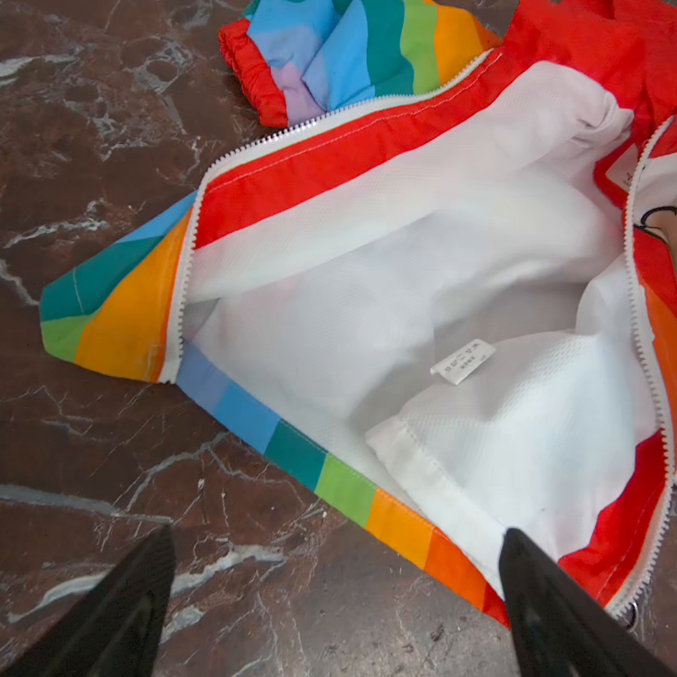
Laterally, the white zipper teeth at <634, 586> lies away from the gripper tips by 164 millimetres right.
Relative to where the gripper currently aims, the fabric at <552, 210> lies 156 millimetres right and 44 millimetres up.
For the jaws to point directly at the white zipper teeth at <634, 586>, the camera frame direction is down.
